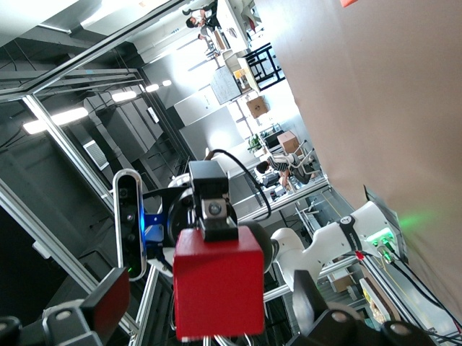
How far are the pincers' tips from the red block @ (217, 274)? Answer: About 0.5 inches
